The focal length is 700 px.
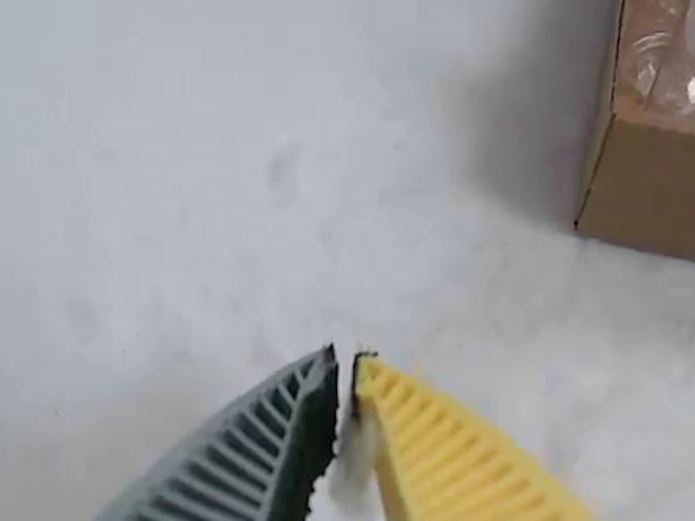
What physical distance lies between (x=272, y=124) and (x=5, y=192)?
9.3 centimetres

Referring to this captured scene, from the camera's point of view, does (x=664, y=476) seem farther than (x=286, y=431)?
Yes

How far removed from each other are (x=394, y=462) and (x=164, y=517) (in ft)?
0.11

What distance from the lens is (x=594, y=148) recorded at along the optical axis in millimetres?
202

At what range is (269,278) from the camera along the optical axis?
0.22m

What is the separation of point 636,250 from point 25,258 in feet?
0.63

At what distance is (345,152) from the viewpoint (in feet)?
0.79

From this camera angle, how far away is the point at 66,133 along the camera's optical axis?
0.26 metres

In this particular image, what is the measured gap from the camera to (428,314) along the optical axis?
20.5 cm

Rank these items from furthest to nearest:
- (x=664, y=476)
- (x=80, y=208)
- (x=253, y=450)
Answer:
(x=80, y=208) > (x=664, y=476) > (x=253, y=450)

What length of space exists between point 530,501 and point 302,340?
0.12m

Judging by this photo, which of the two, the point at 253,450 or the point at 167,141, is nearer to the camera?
the point at 253,450

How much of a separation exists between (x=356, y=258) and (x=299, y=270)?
18 millimetres

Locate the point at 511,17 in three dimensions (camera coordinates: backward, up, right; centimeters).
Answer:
(-26.8, 9.5, 6.4)

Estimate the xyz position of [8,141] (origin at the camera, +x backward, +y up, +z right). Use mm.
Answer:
(-260, 43, -121)

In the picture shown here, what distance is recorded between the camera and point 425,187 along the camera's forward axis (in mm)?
229

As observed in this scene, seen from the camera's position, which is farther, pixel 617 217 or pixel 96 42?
pixel 96 42

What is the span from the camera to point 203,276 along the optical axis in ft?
0.72

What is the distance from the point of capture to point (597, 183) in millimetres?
193

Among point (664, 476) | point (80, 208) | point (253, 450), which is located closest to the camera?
point (253, 450)

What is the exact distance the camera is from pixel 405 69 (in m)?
0.26

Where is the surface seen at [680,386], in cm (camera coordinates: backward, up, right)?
(-18.6, -3.4, 8.9)

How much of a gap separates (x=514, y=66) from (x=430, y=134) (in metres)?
0.05
